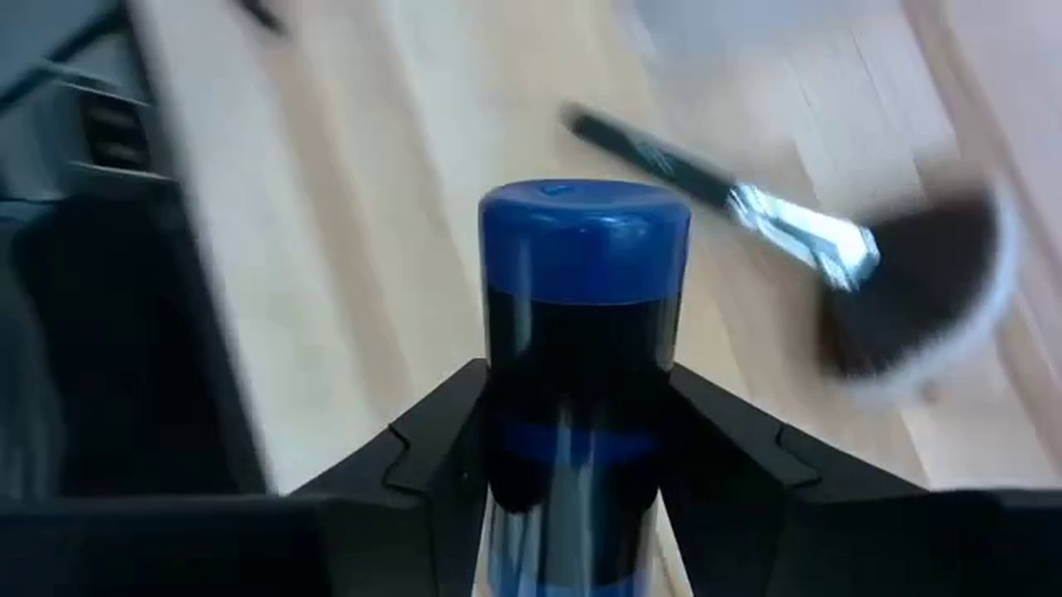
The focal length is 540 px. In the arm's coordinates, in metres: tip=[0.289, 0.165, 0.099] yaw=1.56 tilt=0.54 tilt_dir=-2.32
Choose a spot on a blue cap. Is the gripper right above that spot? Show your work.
Blue cap: pixel (581, 234)
Where the gripper would land: (581, 387)
Gap right in the picture ≈ 0.013 m
Gap up in the picture ≈ 0.026 m
Picture right, in the arm's axes = (cos(yaw), sin(yaw)) = (cos(1.56), sin(1.56)) = (0.011, 1.000)
Picture up, in the arm's axes = (-sin(yaw), cos(yaw)) = (-1.000, 0.011)
Move = gap right × picture right + gap up × picture up = 0.013 × (0.011, 1.000) + 0.026 × (-1.000, 0.011) = (-0.026, 0.013) m
New position = tip + move = (0.289, 0.165) + (-0.026, 0.013) = (0.263, 0.178) m
Distance to move = √((-0.026)² + 0.013²) = 0.029 m
Lined up (within 0.02 m)? 0.029 ≥ 0.02, so no
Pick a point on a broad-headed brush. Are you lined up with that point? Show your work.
Broad-headed brush: pixel (780, 224)
Where the gripper would land: (581, 387)
Gap right in the picture ≈ 0.039 m
Gap up in the picture ≈ 0.041 m
Picture right, in the arm's axes = (cos(yaw), sin(yaw)) = (cos(1.56), sin(1.56)) = (0.011, 1.000)
Picture up, in the arm's axes = (-sin(yaw), cos(yaw)) = (-1.000, 0.011)
Move = gap right × picture right + gap up × picture up = 0.039 × (0.011, 1.000) + 0.041 × (-1.000, 0.011) = (-0.041, 0.039) m
New position = tip + move = (0.289, 0.165) + (-0.041, 0.039) = (0.248, 0.204) m
Distance to move = √((-0.041)² + 0.039²) = 0.057 m
Lined up (within 0.02 m)? 0.057 ≥ 0.02, so no
